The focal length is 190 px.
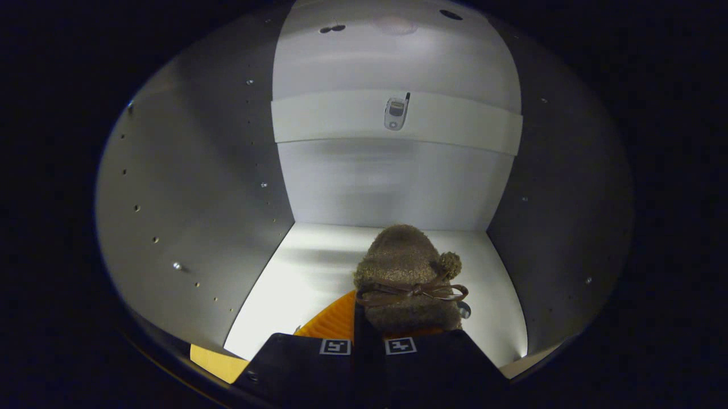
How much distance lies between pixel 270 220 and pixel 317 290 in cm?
12.8

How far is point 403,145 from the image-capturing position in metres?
0.21

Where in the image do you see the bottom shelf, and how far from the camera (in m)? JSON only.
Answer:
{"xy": [301, 273], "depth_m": 0.217}

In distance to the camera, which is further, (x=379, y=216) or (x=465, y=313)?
(x=379, y=216)

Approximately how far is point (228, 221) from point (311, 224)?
0.529ft

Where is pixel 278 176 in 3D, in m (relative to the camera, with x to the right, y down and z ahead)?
(-0.132, -0.059, 0.246)

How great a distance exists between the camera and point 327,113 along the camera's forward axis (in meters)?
0.20

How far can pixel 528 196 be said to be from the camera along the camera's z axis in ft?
0.56

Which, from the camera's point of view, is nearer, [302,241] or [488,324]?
[488,324]

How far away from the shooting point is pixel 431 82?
0.16 m

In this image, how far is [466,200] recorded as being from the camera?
0.25 metres

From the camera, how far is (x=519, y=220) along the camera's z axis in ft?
0.62

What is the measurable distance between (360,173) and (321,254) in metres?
0.14

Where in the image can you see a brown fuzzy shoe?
(406, 267)

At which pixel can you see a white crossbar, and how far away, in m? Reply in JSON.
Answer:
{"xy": [341, 116], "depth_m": 0.198}

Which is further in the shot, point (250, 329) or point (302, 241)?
point (302, 241)

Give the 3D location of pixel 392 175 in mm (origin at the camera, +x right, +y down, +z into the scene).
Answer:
(32, -55, 241)

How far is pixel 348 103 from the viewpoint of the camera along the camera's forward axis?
186 mm

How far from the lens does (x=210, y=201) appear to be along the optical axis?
5.00 inches

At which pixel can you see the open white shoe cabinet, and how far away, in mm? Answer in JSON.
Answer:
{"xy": [392, 188], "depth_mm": 253}

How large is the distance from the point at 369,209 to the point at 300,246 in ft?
0.40
